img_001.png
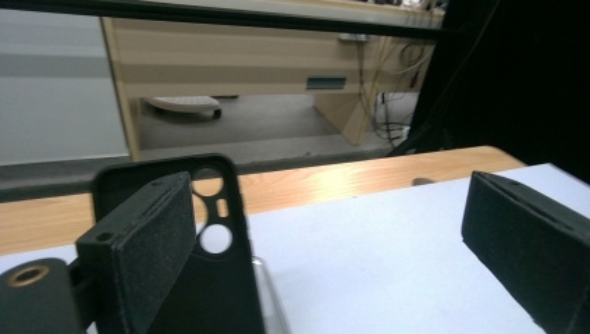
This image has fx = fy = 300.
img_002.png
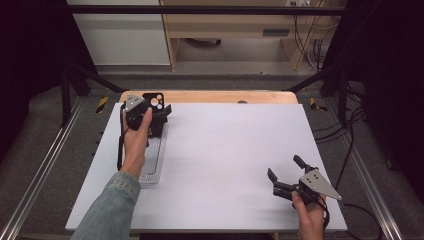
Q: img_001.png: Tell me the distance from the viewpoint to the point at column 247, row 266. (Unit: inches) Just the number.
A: 7.1
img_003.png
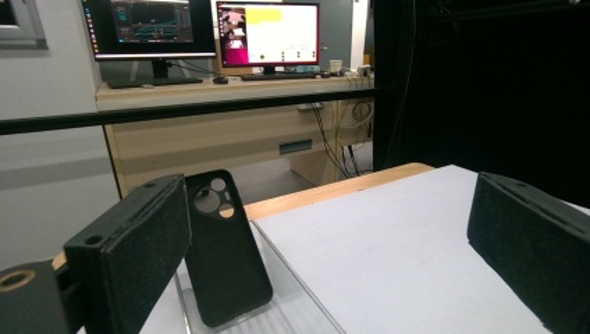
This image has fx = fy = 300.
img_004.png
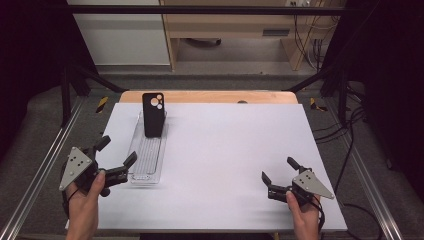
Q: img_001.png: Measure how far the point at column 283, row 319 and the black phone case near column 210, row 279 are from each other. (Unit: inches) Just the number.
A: 3.5
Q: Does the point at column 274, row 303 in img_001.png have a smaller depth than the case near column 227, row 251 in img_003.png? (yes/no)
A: Yes.
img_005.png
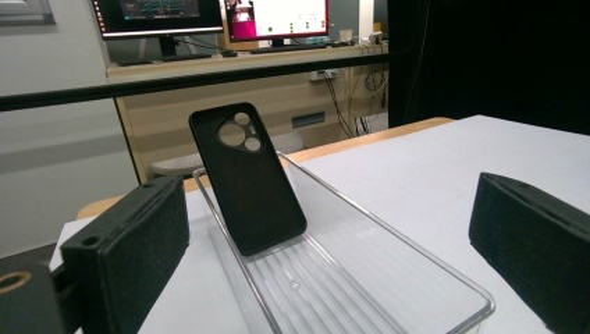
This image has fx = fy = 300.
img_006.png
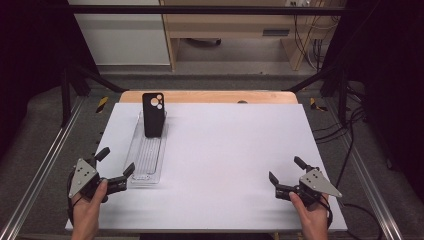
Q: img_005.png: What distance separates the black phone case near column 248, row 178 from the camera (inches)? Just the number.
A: 12.6
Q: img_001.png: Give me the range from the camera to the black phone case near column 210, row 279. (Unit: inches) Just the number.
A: 6.9
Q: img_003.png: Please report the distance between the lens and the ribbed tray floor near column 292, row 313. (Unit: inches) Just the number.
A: 11.8
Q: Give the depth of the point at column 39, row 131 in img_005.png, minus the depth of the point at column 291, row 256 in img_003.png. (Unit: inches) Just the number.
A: 28.4
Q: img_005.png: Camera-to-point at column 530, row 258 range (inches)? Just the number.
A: 2.8
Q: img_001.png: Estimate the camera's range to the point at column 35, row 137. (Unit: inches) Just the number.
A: 44.0
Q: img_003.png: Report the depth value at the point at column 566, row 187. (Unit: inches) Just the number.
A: 44.8
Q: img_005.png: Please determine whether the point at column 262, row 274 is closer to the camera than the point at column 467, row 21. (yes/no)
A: Yes.
